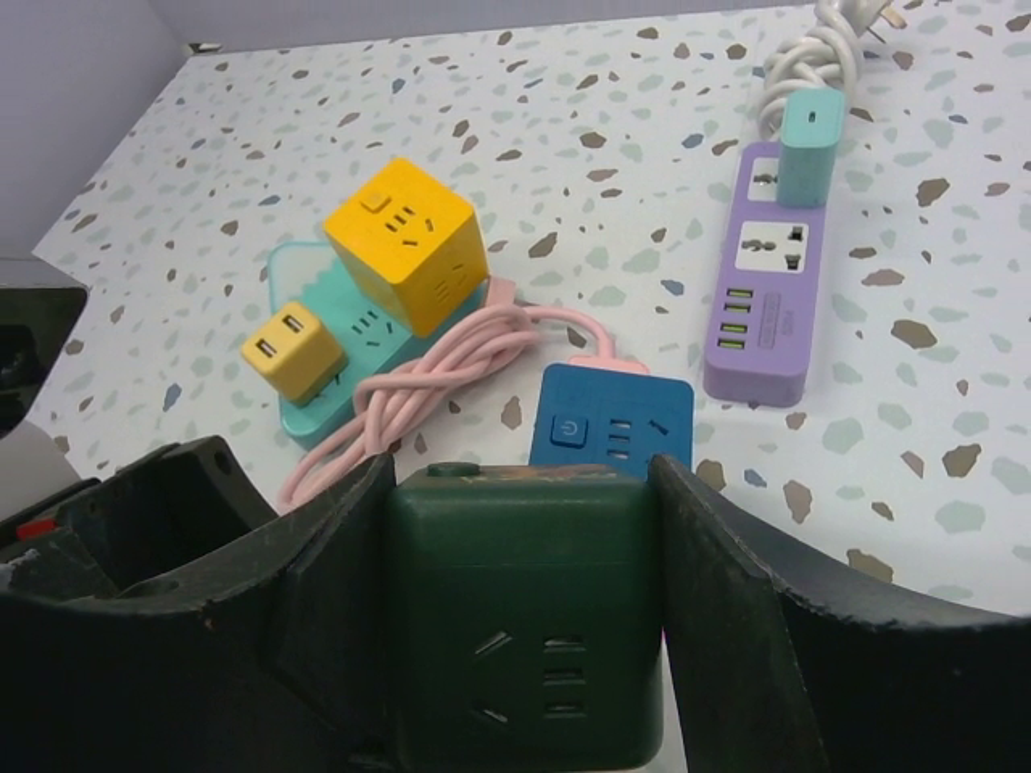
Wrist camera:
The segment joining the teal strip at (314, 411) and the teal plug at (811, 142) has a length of 29.0cm.
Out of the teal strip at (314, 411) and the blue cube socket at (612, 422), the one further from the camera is the teal strip.
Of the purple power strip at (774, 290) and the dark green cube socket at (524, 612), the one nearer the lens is the dark green cube socket.
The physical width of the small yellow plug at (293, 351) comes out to 4.6cm.
